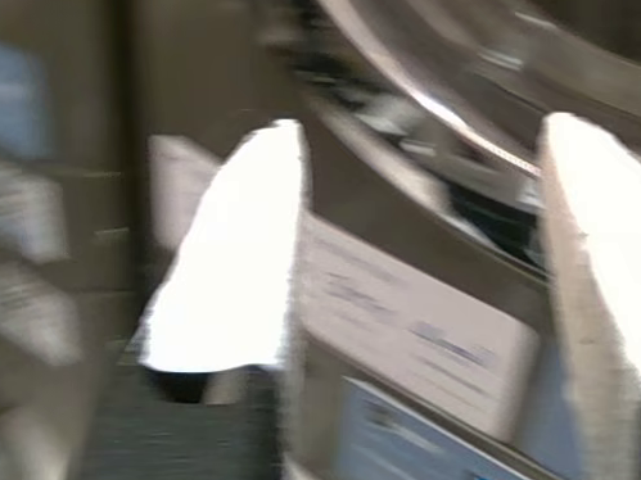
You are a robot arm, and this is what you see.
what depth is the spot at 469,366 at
47.9 centimetres
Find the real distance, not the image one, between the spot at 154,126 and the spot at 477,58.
23.6 centimetres
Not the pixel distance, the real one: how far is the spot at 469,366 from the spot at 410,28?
19.2 centimetres
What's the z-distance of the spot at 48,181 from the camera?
70.1 centimetres
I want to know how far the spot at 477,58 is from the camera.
42.0 centimetres
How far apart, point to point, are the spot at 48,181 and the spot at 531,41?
44.6 centimetres
